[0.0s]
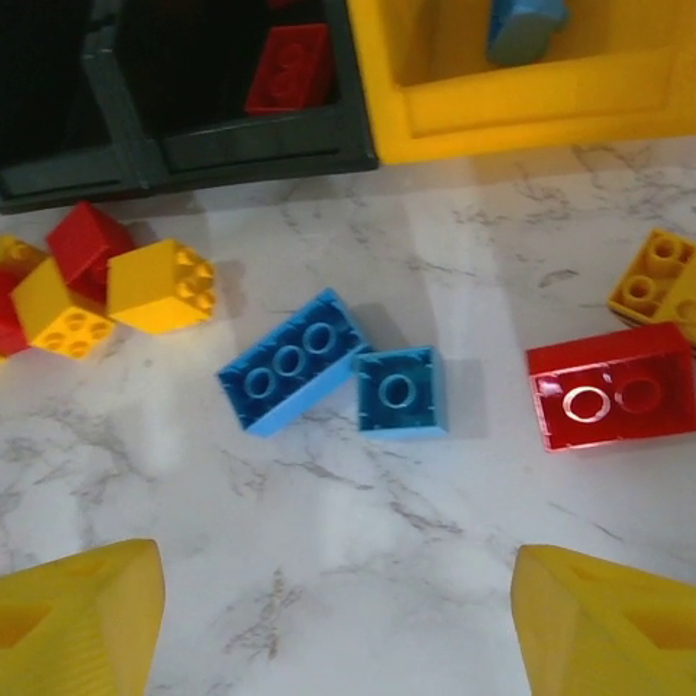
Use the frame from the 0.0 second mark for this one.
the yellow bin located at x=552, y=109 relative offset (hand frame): right: 77 millimeters, up: 66 millimeters and forward: 156 millimeters
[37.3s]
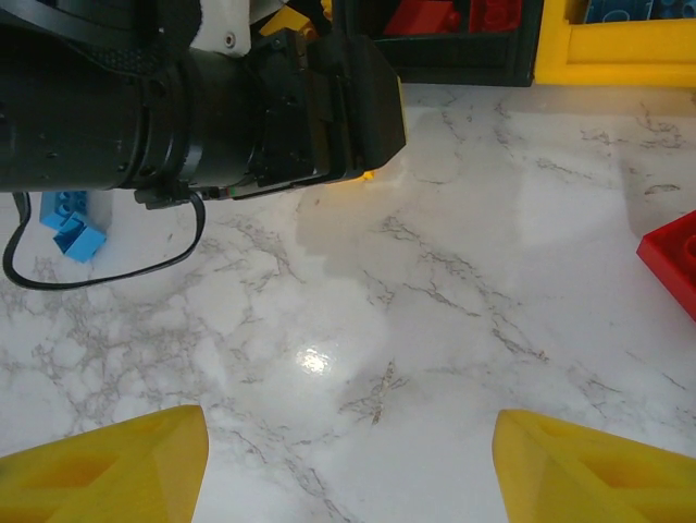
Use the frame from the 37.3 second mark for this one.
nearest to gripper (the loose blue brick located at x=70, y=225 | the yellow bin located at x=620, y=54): the yellow bin
